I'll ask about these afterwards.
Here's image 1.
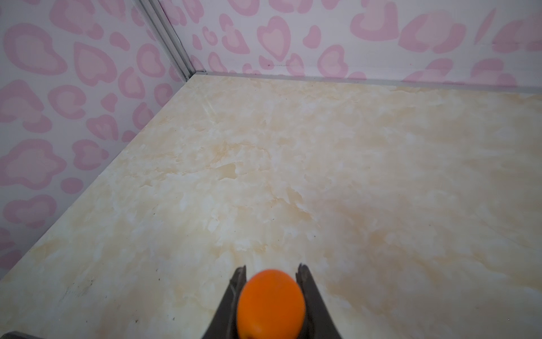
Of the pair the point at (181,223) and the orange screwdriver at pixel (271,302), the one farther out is the point at (181,223).
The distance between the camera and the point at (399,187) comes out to 21.9 cm.
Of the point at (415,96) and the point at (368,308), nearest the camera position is the point at (368,308).
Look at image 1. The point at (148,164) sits 35.3 cm from the camera.
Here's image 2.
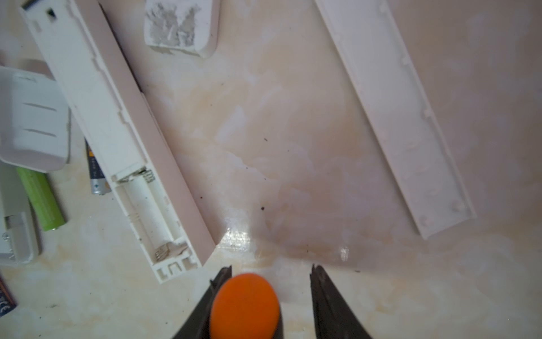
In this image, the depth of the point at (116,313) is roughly 14.3 cm.
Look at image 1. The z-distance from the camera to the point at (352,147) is 26.4 cm.
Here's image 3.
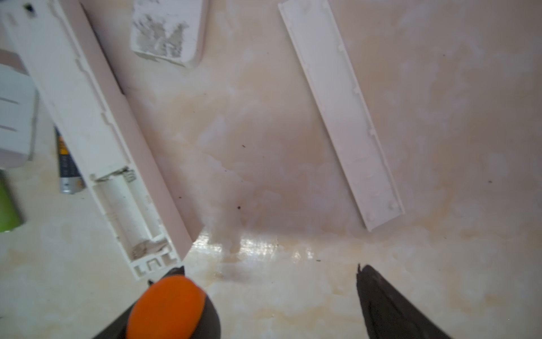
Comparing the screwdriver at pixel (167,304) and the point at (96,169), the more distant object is the point at (96,169).
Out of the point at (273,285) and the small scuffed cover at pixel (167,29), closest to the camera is the small scuffed cover at pixel (167,29).
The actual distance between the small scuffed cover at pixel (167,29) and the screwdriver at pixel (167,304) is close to 12.6 cm.
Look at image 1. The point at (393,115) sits 27.4 cm from the camera.
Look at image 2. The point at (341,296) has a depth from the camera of 7.1 cm.
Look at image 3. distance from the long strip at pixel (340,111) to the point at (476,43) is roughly 10.1 cm
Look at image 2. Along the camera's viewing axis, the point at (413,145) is 10.1 cm out.
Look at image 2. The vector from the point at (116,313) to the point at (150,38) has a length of 18.0 cm.
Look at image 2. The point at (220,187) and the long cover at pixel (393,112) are 10.6 cm apart.
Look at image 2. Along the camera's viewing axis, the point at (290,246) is 12.0 cm out.
